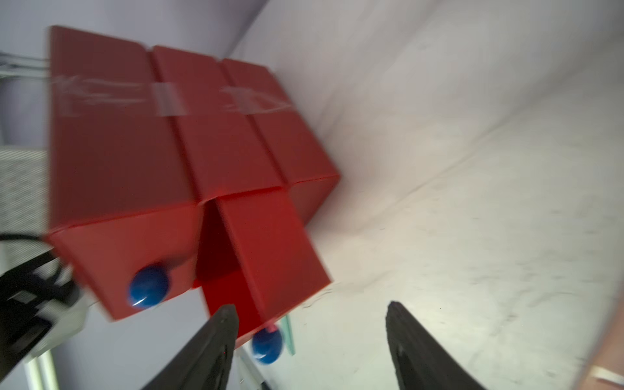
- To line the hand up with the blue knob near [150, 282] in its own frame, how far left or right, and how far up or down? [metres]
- left by 0.130 metres; down by 0.055 metres
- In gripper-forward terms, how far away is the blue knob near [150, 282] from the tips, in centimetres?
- 6.5 centimetres
